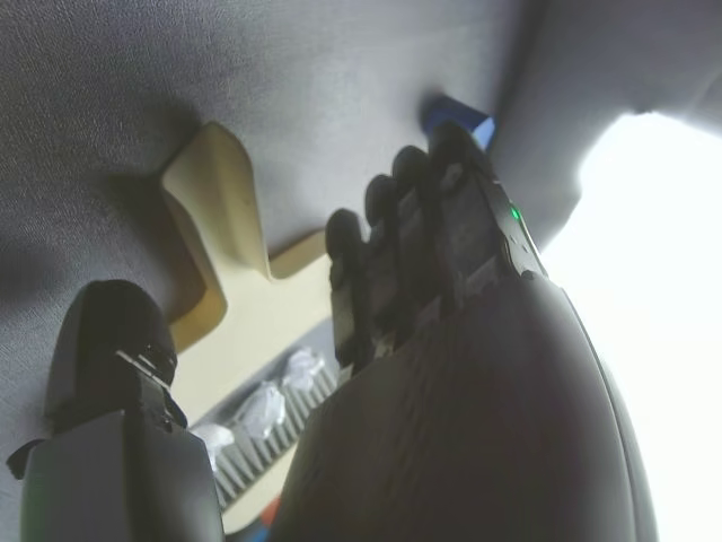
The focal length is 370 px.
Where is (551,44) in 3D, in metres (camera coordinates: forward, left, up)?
(0.293, -0.131, 0.194)

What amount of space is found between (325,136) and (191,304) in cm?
10.7

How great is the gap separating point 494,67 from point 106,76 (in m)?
0.261

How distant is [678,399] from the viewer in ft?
1.316

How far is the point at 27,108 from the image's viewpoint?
97mm

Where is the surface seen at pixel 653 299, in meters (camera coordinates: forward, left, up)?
(0.357, -0.258, -0.011)

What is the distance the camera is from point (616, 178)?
0.309m

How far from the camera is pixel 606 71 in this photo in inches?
10.70

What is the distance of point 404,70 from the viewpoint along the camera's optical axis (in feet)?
0.674

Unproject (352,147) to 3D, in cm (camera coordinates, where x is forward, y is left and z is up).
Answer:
(21.0, 1.9, 8.0)

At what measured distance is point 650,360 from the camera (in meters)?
0.398

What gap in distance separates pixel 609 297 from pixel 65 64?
43.6cm

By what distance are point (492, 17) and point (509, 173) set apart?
15.7 centimetres

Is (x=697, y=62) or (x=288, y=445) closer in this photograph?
(x=697, y=62)

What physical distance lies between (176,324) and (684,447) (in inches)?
21.32

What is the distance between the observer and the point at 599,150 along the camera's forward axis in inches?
11.96

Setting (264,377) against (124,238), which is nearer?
(124,238)

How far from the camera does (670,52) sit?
0.240 m

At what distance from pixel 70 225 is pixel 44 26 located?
5.8 cm

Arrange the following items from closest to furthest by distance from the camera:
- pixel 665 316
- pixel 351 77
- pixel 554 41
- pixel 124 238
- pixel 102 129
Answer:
pixel 102 129
pixel 124 238
pixel 351 77
pixel 554 41
pixel 665 316

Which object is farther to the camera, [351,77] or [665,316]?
[665,316]

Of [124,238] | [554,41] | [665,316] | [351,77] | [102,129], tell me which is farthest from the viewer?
[665,316]

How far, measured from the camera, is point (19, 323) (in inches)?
4.92
